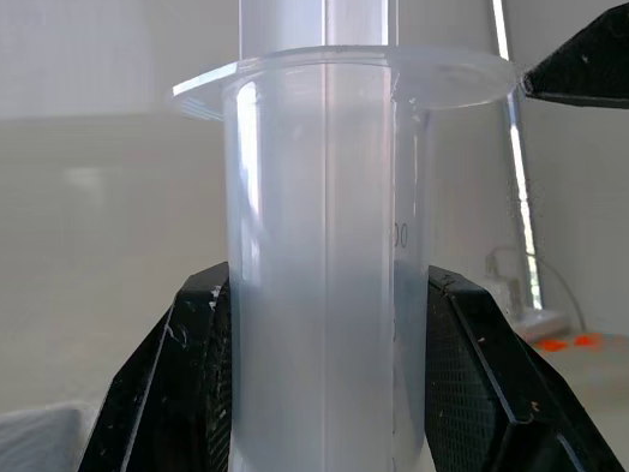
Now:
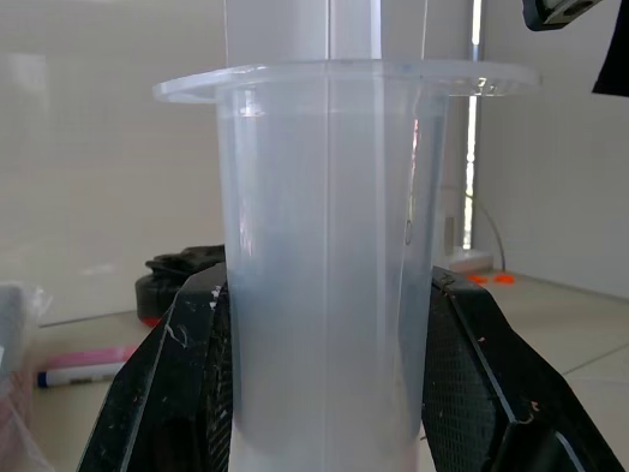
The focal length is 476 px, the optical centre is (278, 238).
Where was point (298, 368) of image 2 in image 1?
moved
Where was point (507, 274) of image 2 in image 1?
[587, 335]
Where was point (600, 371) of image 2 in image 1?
out of view
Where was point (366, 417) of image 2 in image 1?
moved
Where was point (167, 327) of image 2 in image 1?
on the gripper
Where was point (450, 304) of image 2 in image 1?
on the gripper
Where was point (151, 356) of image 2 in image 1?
on the gripper
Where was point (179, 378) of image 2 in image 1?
on the gripper
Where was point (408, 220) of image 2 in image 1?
moved
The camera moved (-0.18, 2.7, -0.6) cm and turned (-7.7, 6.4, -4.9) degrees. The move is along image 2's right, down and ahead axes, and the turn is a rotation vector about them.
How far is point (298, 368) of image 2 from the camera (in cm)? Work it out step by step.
Match in image 1: it moved, so can't triangulate
Depth ≈ 7.8 cm
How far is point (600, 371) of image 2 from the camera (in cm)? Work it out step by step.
Match in image 1: out of view, so can't triangulate
Depth ≈ 39.4 cm
